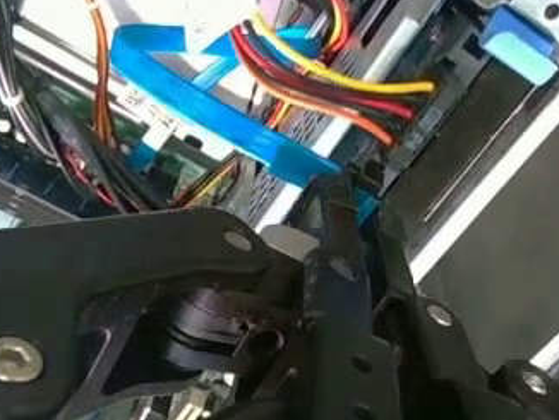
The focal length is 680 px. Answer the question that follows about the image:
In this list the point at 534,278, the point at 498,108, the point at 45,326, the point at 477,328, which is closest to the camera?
the point at 45,326

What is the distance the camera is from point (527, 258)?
0.238 metres

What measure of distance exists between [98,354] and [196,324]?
1.8cm

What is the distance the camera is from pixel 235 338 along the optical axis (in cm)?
10.9

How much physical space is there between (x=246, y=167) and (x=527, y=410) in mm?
164

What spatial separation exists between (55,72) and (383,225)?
21.3 cm

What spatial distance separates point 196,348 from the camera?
10.7cm

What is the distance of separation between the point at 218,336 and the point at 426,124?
0.072 m

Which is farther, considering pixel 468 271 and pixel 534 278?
pixel 468 271

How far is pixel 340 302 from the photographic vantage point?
11.0 cm

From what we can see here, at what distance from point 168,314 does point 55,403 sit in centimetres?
3.8

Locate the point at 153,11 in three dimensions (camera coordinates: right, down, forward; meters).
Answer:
(-0.054, -0.085, 0.303)

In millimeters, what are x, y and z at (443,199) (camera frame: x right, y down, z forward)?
(42, -2, 173)

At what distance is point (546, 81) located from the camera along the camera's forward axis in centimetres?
14.8

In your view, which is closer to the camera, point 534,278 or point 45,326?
point 45,326

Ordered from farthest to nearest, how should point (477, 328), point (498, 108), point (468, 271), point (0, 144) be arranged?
point (0, 144) → point (468, 271) → point (477, 328) → point (498, 108)

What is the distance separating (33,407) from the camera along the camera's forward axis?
0.066m

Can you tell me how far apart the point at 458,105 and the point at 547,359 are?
72 millimetres

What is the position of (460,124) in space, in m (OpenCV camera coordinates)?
(0.043, -0.020, 0.163)

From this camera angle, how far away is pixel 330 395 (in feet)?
0.261

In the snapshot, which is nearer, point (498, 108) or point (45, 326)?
point (45, 326)

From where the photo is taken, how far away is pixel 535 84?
6.18 inches

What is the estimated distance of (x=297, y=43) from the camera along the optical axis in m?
0.209
